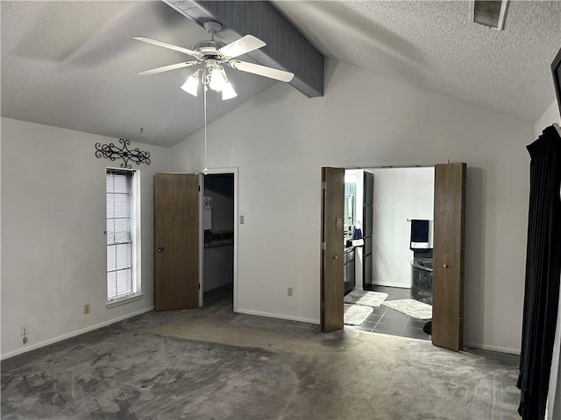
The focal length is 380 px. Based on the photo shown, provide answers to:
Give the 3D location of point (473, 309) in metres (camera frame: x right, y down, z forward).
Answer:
(2.06, 1.06, 4.03)

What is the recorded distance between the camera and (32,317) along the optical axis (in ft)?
12.7

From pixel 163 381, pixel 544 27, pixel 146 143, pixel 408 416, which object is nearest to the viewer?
pixel 544 27

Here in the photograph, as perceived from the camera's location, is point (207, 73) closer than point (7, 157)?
Yes

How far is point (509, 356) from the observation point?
12.5ft

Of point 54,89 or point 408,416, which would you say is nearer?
point 408,416

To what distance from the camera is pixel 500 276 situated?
3920mm

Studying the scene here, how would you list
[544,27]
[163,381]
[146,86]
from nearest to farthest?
1. [544,27]
2. [163,381]
3. [146,86]

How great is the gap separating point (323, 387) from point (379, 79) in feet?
11.1

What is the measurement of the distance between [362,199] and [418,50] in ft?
12.3

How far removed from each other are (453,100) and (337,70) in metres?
1.41

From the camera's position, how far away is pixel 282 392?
306 centimetres

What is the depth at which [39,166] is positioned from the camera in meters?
3.91

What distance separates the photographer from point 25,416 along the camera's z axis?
2713 millimetres

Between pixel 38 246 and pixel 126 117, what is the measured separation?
1688mm

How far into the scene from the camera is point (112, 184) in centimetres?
490

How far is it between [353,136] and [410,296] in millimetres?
3017

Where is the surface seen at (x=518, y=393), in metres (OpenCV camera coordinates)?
(1.92, 1.48, 3.04)

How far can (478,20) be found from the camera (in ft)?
6.08

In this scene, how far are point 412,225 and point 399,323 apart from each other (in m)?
2.35

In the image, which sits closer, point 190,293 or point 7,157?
point 7,157

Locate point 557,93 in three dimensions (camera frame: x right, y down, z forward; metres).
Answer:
(1.30, -0.55, 1.77)

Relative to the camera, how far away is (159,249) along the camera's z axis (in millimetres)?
5305
